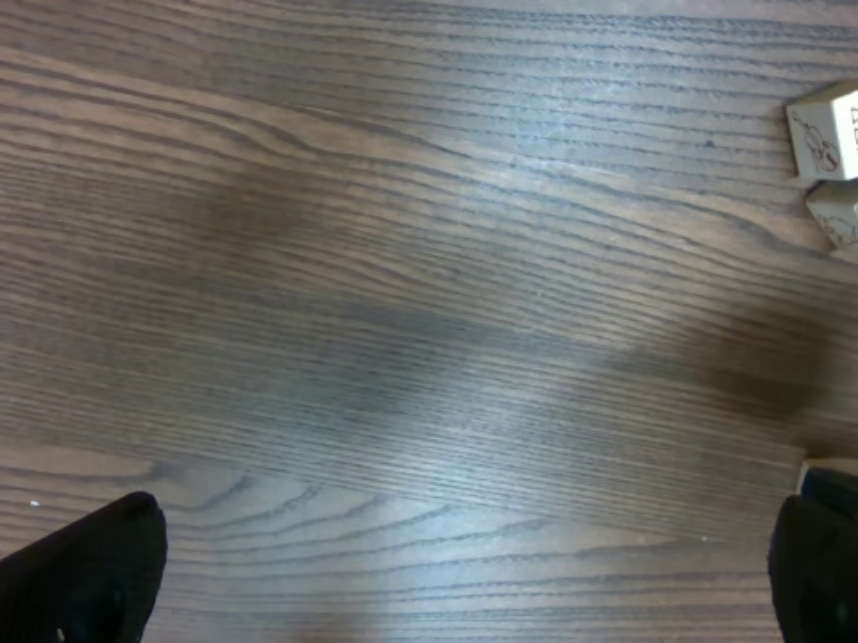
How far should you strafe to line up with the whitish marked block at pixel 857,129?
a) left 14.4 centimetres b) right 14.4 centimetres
b
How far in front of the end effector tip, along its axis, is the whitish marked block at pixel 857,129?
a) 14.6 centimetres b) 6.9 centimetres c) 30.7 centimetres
a
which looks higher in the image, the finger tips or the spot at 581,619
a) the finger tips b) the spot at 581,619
a
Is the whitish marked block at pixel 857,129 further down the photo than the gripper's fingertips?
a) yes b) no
b
